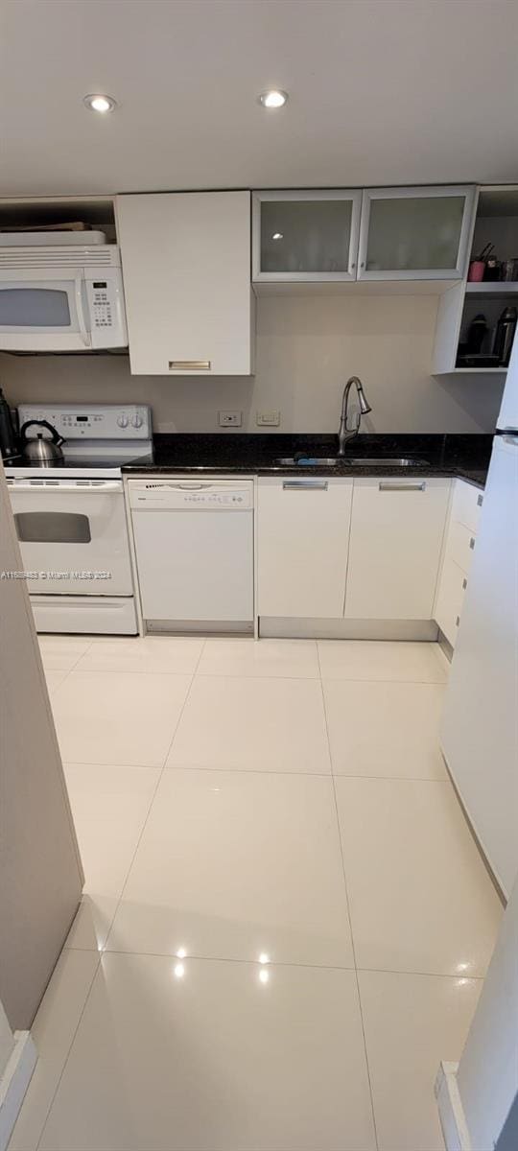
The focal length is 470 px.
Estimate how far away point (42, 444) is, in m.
2.293
